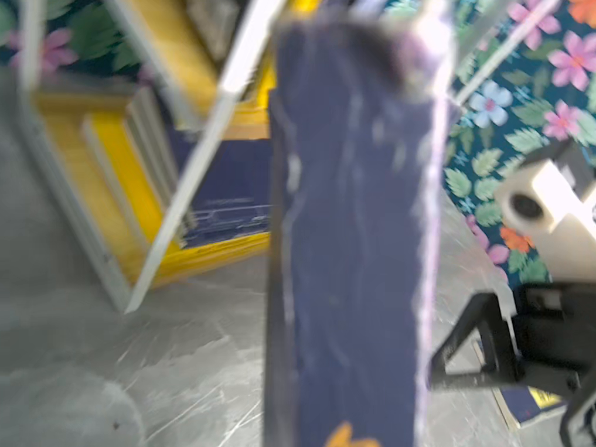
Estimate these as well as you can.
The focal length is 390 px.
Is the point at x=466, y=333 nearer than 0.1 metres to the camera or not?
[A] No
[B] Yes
A

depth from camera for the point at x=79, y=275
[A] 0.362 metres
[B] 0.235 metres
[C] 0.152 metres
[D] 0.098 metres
A

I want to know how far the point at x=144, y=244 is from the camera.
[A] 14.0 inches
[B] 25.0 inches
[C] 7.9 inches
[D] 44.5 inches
A

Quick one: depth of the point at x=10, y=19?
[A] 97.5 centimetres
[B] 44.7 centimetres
B

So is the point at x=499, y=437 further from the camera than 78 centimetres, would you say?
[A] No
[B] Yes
A

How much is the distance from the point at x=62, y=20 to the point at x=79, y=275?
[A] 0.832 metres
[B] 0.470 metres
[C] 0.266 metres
C

